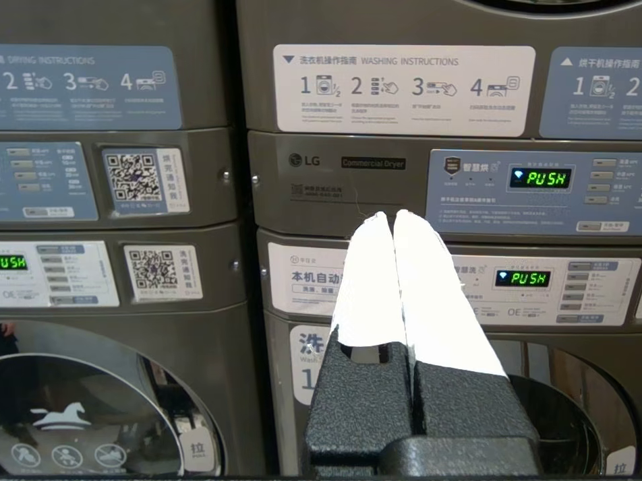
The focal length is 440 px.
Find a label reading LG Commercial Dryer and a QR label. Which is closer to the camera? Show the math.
Label reading LG Commercial Dryer: pixel (388, 89), depth: about 48.8 cm
QR label: pixel (163, 265), depth: about 61.9 cm
Compare the depths: 48.8 < 61.9
Answer: label reading LG Commercial Dryer
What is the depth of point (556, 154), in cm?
50.2
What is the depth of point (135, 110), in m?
0.533
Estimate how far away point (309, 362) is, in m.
0.653
